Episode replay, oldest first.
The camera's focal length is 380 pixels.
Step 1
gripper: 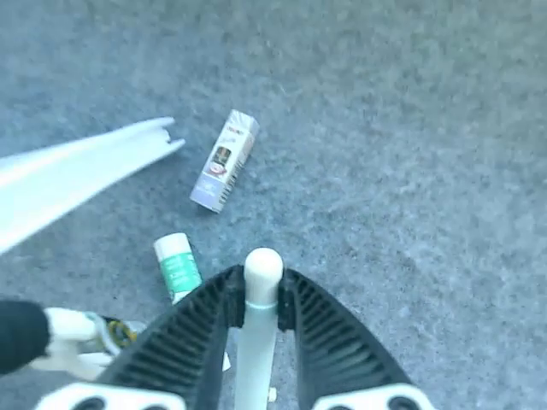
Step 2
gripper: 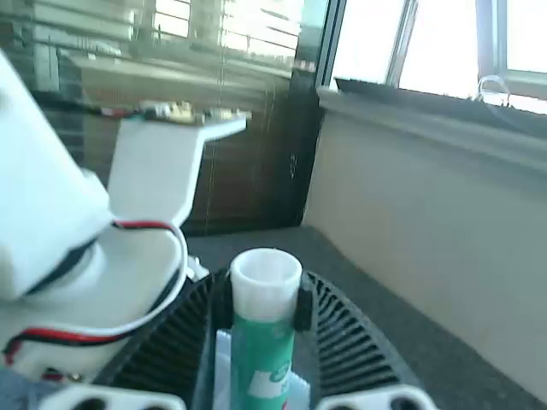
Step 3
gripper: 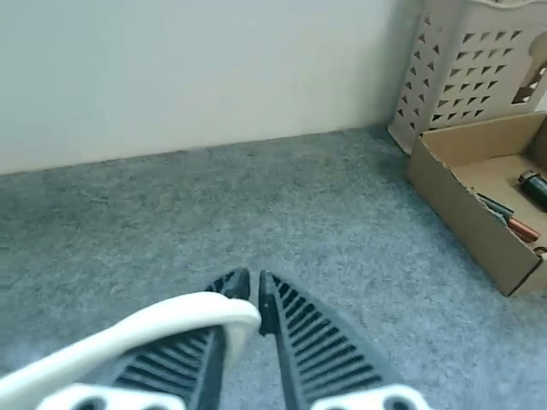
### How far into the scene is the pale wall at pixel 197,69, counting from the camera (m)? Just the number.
0.418

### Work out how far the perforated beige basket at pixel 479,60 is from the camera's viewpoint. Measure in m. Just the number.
0.402

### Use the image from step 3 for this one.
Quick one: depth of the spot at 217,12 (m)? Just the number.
0.385

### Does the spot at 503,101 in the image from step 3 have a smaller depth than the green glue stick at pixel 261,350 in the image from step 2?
nope

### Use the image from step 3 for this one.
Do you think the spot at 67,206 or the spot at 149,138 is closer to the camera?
spot at 67,206

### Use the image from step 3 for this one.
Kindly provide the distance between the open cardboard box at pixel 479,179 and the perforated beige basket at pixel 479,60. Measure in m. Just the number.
0.132

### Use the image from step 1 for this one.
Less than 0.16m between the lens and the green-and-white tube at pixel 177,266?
nope

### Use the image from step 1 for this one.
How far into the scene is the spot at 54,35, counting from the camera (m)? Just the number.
0.294

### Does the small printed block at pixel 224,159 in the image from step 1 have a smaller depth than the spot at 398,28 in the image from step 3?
yep

